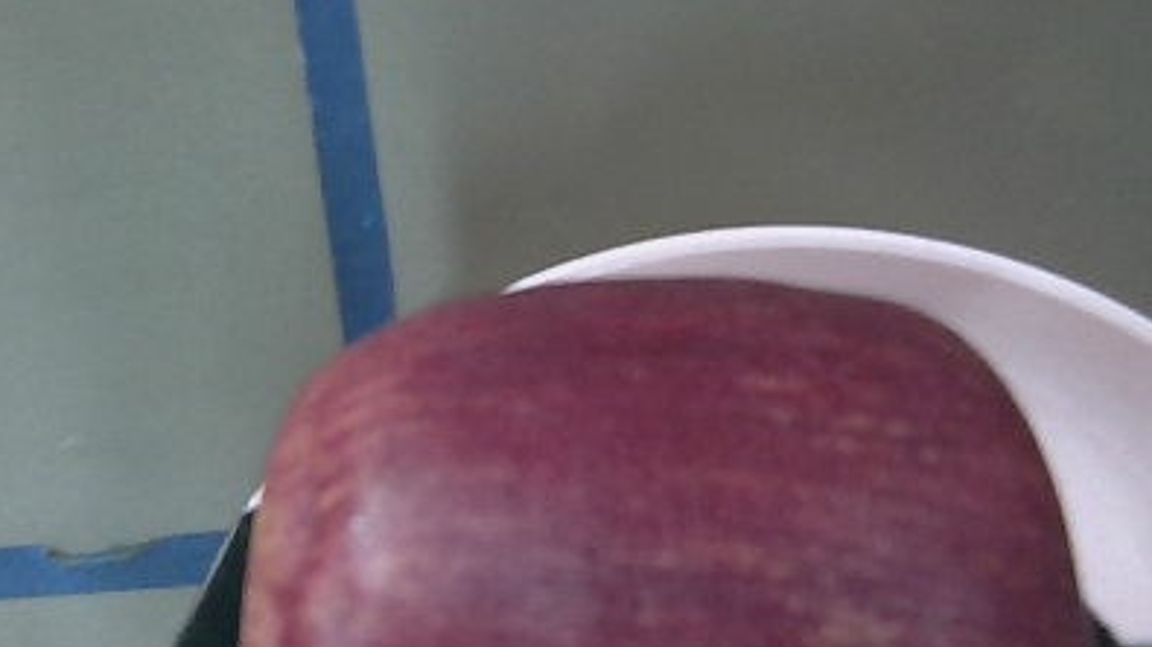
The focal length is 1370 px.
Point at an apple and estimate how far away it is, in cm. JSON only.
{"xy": [663, 622], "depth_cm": 10.3}
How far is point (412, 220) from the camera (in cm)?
22.7
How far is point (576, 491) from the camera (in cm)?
10.8
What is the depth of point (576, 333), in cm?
11.9
